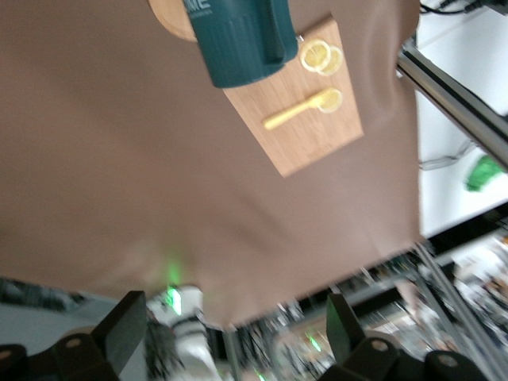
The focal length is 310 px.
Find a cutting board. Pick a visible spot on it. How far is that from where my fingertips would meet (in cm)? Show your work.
Where the fingertips would meet: pixel (237, 310), depth ≈ 16.4 cm
Cutting board: pixel (314, 134), depth ≈ 75.2 cm
Forward = object depth − fingertip depth = 75.2 − 16.4 = 58.8 cm
Right of the fingertips ≈ 15.3 cm
Down from the fingertips ≈ -20.7 cm
Distance = √(forward² + right² + down²) = √(58.8² + 15.3² + (-20.7)²) = 64.2 cm
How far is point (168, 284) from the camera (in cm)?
116.7
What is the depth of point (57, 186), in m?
0.669
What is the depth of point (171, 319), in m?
1.168
